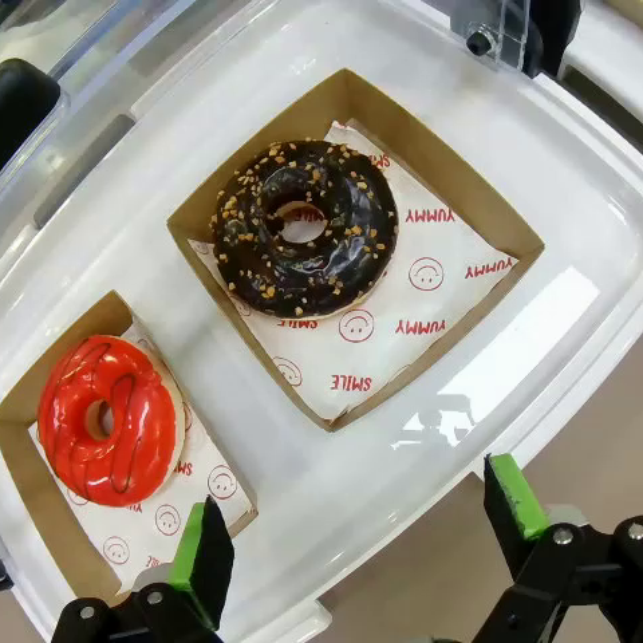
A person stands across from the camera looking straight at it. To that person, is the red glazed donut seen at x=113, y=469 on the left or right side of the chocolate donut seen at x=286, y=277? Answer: right
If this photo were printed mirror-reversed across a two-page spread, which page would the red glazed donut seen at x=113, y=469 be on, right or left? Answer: right
